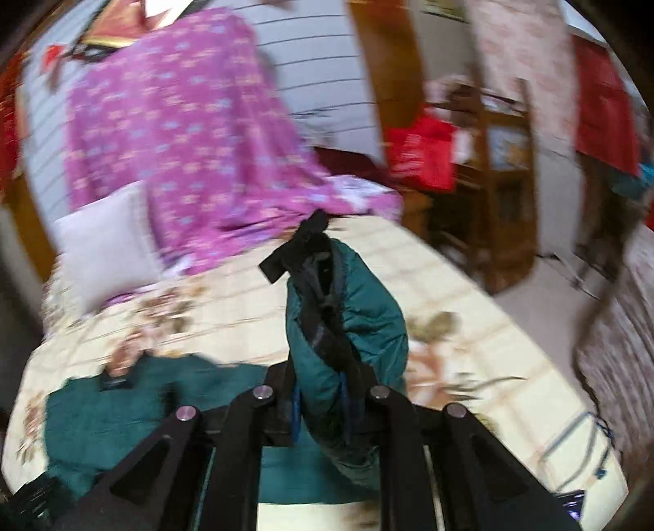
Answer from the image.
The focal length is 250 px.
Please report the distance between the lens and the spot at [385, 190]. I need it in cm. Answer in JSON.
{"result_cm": 80.6}
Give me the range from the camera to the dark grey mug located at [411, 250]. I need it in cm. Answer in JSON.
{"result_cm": null}
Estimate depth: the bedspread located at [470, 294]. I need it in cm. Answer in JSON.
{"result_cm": 36.0}
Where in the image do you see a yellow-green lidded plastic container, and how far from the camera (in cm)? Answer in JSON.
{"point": null, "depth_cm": null}
